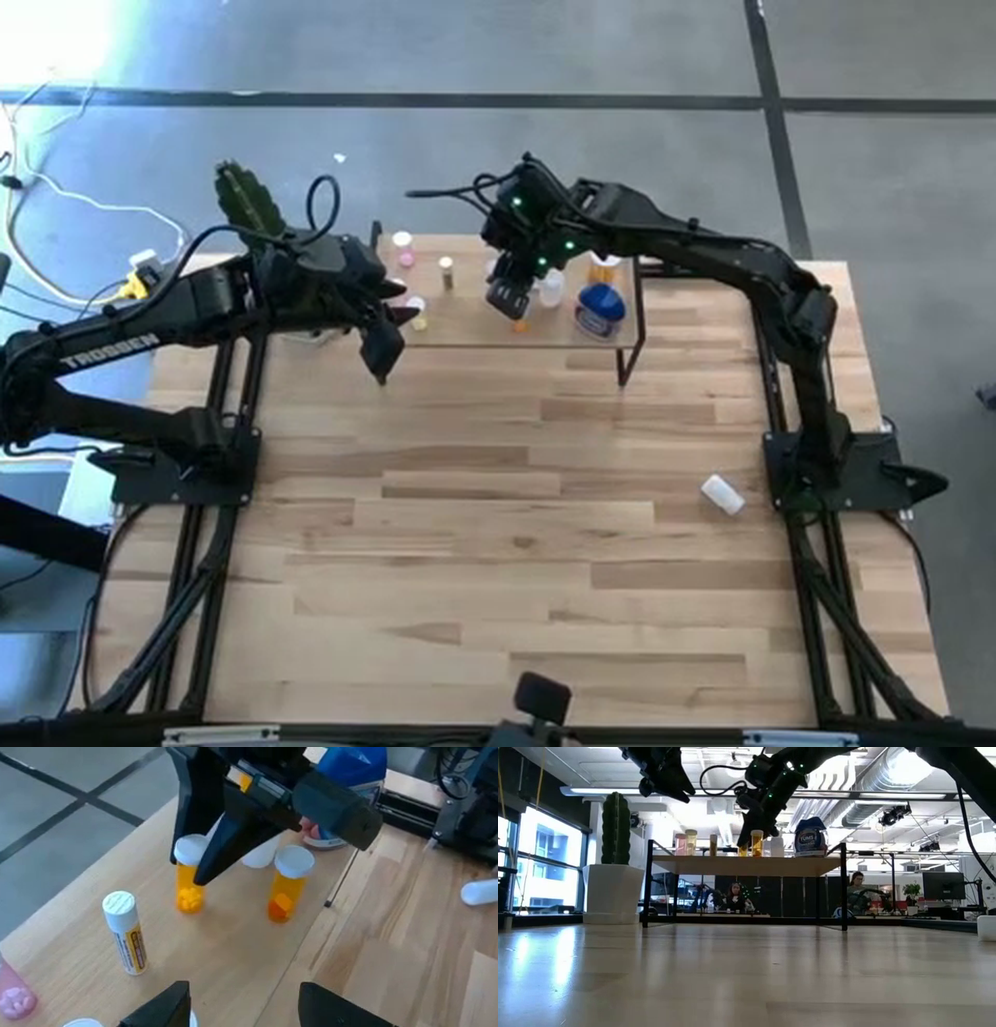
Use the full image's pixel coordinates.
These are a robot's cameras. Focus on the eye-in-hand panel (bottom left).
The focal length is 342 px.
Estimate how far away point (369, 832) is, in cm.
22.0
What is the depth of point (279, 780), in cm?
22.0
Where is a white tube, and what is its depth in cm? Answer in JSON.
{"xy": [125, 934], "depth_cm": 20.4}
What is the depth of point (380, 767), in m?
0.278
